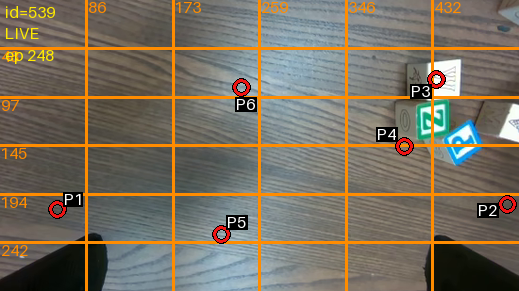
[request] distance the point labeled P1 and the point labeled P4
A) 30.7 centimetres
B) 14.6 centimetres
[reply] A
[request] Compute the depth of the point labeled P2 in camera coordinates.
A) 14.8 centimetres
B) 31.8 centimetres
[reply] B
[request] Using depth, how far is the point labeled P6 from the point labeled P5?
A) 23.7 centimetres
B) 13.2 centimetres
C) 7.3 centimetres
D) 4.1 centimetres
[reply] B
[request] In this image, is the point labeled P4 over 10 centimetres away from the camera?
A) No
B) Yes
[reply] B
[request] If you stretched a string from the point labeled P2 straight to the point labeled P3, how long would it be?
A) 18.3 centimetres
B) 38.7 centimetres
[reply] A
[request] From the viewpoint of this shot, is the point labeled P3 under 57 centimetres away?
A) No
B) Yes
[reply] B
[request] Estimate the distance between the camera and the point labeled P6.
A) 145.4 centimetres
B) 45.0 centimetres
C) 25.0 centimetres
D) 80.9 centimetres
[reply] C
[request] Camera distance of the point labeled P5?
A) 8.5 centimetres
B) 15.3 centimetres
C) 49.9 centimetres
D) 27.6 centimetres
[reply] D
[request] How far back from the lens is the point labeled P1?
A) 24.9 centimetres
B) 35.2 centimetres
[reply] A
